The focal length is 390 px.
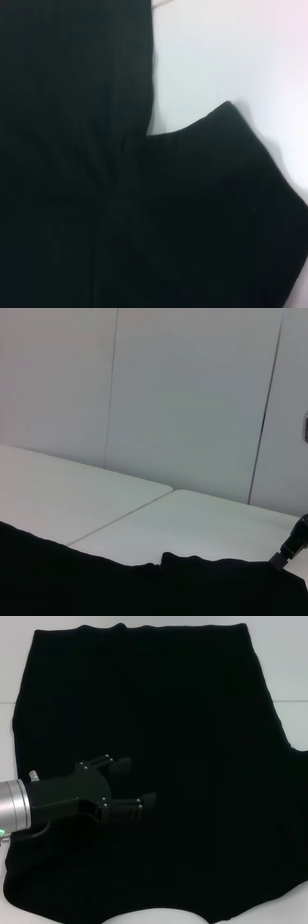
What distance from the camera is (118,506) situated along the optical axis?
75.4 centimetres

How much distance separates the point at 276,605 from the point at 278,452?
46.0 cm

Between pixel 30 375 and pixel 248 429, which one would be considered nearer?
pixel 248 429

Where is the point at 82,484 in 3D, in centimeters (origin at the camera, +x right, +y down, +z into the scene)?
(-16.0, 4.9, 87.0)

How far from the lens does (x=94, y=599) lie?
42.6 cm

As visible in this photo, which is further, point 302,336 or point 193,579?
point 302,336

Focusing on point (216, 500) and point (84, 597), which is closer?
point (84, 597)

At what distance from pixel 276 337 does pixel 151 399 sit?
30.8 cm

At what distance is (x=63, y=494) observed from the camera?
2.574 feet

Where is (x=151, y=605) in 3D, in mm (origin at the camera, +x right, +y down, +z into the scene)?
(-2, 155, 421)

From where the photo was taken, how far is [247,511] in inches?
32.44

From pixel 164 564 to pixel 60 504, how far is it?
0.291 meters

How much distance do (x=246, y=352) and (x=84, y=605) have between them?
0.634 m

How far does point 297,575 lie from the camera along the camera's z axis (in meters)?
0.564

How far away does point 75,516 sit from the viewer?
0.675 m

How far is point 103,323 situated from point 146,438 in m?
0.297

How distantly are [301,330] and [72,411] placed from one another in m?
0.578

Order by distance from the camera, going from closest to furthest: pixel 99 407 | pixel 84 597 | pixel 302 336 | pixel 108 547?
pixel 84 597 < pixel 108 547 < pixel 302 336 < pixel 99 407

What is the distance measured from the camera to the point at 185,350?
0.890 meters

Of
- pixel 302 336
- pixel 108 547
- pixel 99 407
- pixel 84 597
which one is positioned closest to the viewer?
pixel 84 597

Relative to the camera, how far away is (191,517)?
0.743m

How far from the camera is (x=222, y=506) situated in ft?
2.750

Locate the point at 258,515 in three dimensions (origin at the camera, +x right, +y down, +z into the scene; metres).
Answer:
(0.215, 0.109, 0.808)
